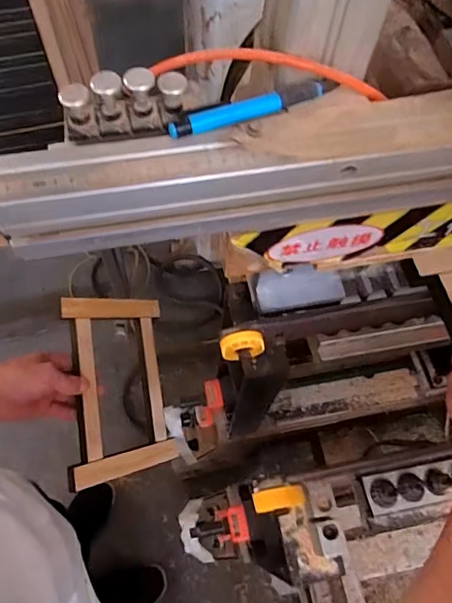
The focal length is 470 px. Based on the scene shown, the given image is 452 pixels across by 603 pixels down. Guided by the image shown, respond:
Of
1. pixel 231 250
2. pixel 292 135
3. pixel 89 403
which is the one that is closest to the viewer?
pixel 292 135

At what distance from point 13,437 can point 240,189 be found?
1.41 m

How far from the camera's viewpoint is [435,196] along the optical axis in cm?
39.3

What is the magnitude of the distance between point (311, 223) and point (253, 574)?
1250 mm

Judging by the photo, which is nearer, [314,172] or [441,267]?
[314,172]

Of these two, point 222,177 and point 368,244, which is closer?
point 222,177

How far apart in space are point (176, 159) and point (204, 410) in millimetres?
824

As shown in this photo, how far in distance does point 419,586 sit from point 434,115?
323 mm

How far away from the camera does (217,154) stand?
306 mm

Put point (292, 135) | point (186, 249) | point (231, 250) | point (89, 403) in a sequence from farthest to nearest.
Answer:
point (186, 249)
point (89, 403)
point (231, 250)
point (292, 135)

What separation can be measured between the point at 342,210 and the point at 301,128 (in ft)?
0.31

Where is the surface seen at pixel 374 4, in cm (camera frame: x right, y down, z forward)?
(9.1, -18.3, 27.5)

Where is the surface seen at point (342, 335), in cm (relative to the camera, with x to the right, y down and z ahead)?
(16.0, 4.2, 66.7)

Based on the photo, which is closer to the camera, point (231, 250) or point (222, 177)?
point (222, 177)

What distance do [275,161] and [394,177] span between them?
0.10m

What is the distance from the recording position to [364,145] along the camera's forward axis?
12.33 inches

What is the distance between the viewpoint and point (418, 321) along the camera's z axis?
0.68 metres

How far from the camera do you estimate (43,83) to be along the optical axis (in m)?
0.61

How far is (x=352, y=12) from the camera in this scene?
27.9 cm

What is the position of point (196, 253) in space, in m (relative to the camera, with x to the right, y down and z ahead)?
(-0.109, -0.184, 1.710)

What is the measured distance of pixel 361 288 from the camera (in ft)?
1.88

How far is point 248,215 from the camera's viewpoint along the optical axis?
1.178ft

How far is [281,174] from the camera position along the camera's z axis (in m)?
0.32
